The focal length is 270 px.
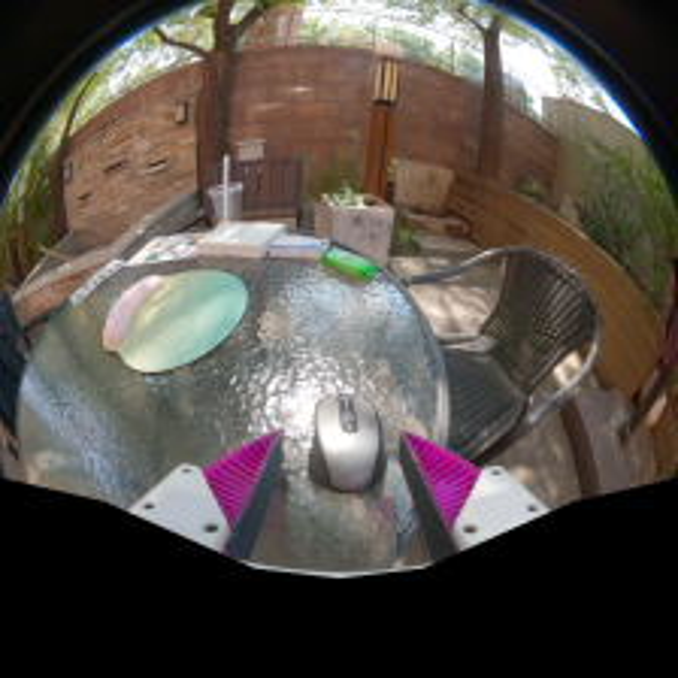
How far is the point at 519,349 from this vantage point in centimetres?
72.3

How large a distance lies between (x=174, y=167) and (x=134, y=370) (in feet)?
10.871

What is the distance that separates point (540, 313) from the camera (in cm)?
65.0

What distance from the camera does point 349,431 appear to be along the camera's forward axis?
194 millimetres

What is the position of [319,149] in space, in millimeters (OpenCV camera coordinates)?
(-246, -2308, 2636)

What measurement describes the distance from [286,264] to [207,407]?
287mm

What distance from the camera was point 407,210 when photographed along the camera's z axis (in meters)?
2.934

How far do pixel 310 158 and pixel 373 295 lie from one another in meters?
3.177

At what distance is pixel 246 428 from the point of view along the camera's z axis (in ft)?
0.727

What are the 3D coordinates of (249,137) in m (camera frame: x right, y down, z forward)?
(-1.072, -2.396, 2.331)

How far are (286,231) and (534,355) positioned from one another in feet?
2.617

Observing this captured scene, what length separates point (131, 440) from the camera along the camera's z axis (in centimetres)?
18.6

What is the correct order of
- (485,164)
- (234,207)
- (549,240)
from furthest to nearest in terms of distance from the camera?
(485,164) → (549,240) → (234,207)

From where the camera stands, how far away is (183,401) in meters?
0.232

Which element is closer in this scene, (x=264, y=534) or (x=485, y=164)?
(x=264, y=534)

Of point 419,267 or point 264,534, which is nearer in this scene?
point 264,534

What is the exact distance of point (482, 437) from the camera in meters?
0.584

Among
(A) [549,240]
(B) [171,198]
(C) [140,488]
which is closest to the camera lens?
(C) [140,488]

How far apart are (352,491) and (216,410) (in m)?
0.147

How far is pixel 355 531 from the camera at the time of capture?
16.3 centimetres

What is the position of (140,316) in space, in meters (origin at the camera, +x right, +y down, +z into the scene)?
(-0.298, -0.033, 0.313)

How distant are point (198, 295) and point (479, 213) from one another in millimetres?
3257

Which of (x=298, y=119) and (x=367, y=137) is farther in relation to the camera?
(x=367, y=137)
